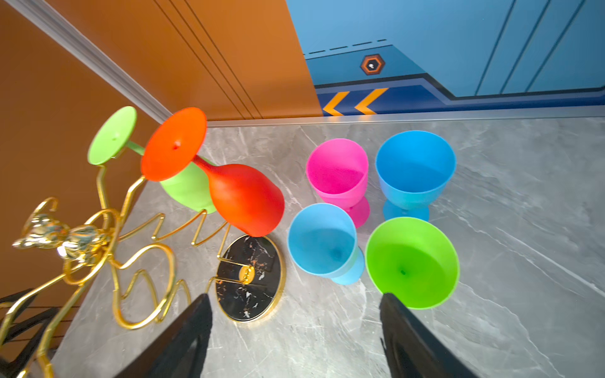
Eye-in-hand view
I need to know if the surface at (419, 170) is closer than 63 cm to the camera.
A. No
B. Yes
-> B
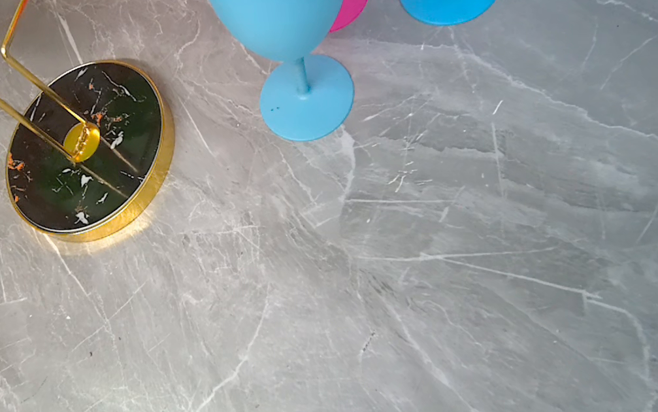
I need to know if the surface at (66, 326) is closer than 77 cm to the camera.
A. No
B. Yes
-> B
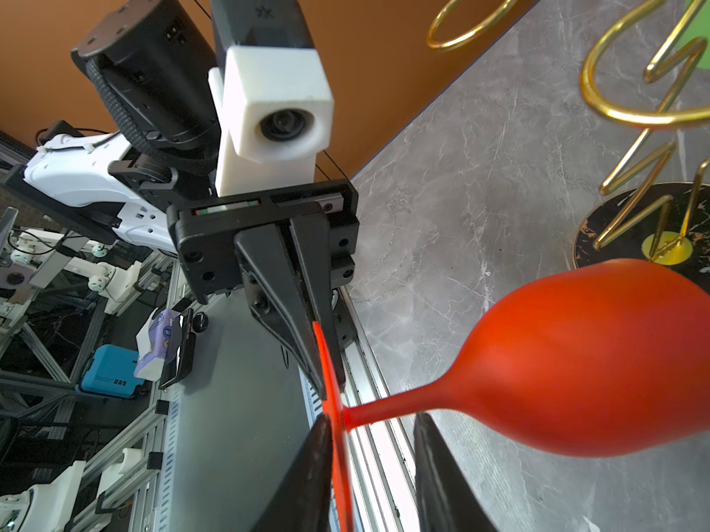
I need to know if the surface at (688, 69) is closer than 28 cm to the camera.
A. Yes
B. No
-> A
